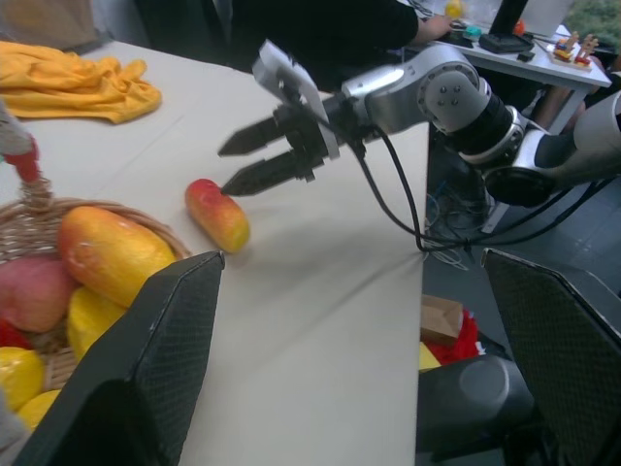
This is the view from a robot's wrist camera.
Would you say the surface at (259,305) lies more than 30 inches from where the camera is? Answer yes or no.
No
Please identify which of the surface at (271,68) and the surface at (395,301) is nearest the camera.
surface at (271,68)
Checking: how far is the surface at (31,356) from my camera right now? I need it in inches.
9.9
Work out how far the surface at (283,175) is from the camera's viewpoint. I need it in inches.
13.9
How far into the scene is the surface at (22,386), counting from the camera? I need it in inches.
9.4
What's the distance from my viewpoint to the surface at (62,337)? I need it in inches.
11.6
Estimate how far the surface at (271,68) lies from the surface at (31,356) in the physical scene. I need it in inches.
10.0
